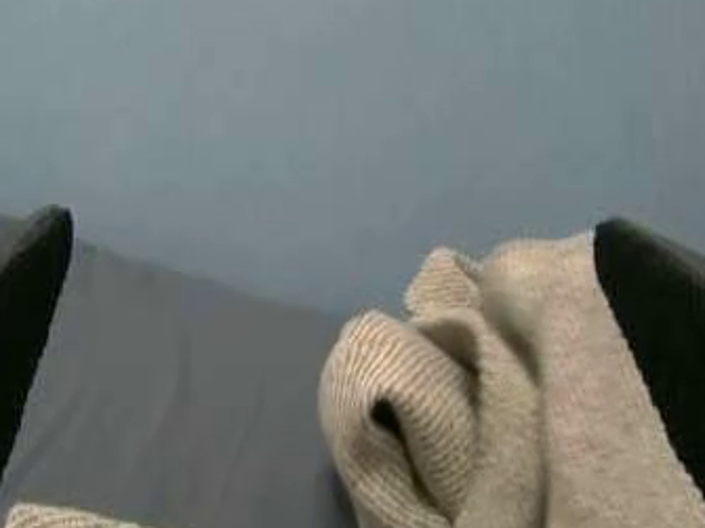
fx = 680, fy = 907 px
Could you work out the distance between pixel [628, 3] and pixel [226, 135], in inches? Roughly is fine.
11 in
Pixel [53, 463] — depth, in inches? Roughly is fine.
17 in
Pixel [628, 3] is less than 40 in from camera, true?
yes
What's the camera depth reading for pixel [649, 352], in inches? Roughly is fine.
5 in
